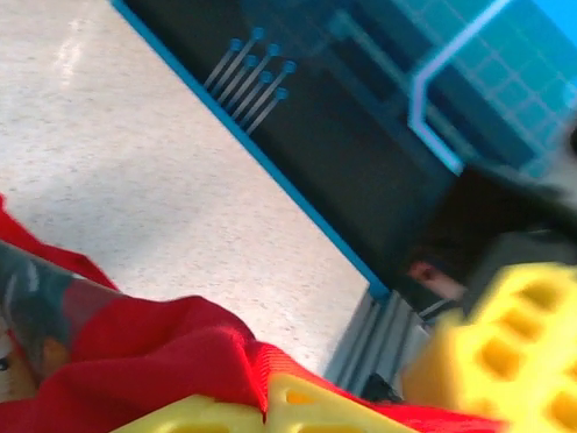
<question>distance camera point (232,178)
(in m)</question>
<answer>0.658 m</answer>
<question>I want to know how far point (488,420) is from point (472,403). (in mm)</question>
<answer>5 mm</answer>
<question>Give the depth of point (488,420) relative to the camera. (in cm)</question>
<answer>10.6 cm</answer>
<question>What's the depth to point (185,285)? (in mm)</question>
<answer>474 mm</answer>
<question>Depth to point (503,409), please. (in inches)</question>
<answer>4.3 in</answer>
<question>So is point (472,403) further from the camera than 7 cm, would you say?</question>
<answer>yep</answer>
